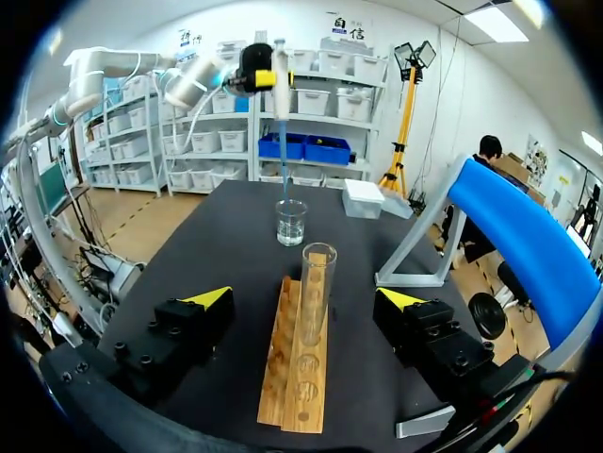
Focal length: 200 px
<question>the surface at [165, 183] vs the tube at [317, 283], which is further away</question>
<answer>the surface at [165, 183]</answer>
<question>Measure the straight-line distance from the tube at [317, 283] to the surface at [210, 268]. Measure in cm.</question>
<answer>30.6 centimetres</answer>
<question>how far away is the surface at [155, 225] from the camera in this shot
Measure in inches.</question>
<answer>63.0 inches</answer>
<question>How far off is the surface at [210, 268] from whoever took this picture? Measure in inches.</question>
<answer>13.8 inches</answer>
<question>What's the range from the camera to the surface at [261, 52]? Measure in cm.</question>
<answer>28.1 centimetres</answer>
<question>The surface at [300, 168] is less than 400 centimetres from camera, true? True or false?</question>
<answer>true</answer>
